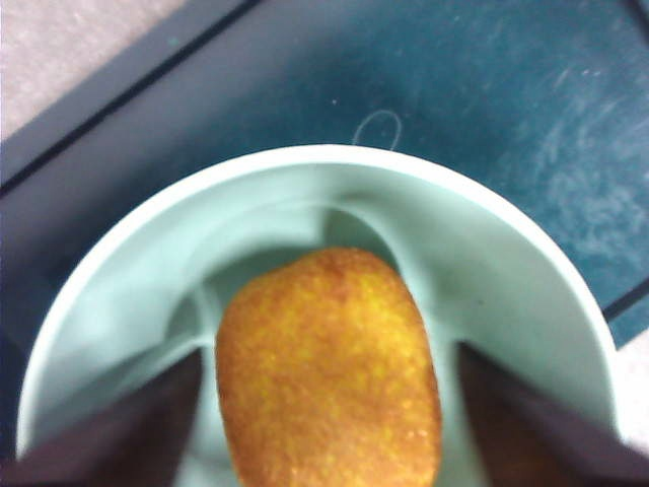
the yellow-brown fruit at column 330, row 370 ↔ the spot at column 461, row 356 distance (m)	0.034
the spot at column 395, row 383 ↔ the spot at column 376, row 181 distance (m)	0.046
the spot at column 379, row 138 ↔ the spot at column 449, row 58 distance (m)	0.032
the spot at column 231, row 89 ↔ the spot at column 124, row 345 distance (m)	0.080
